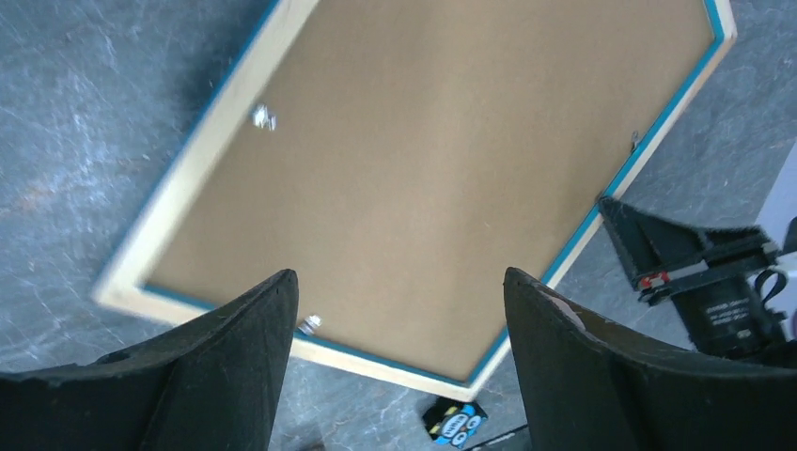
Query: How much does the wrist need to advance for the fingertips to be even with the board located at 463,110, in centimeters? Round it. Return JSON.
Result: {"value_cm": 16}
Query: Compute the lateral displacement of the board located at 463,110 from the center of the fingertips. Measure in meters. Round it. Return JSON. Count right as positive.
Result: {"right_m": 0.04}
